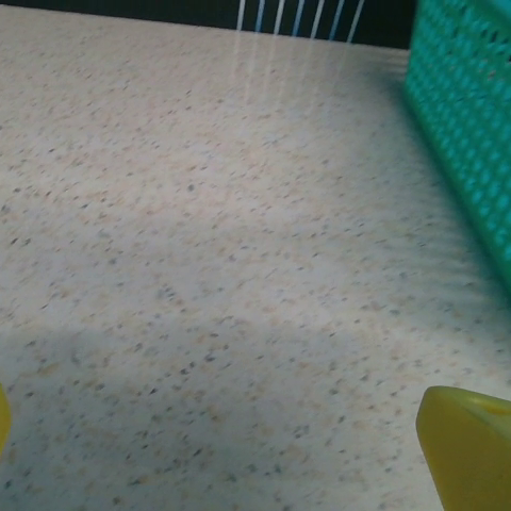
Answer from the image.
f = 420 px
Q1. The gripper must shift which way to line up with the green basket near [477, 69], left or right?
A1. I'm going with right.

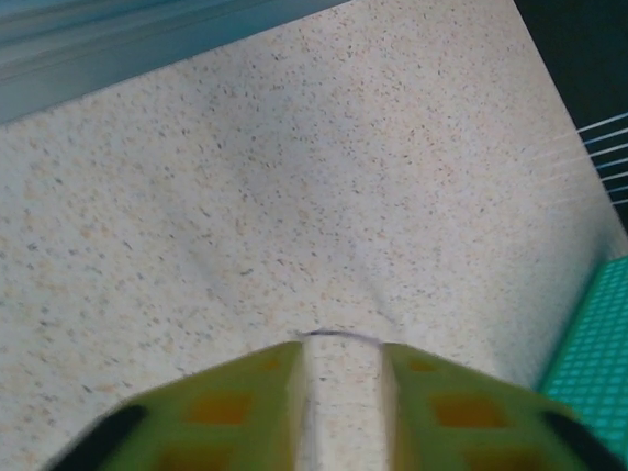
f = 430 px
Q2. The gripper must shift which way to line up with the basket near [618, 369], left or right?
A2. I'm going with right.

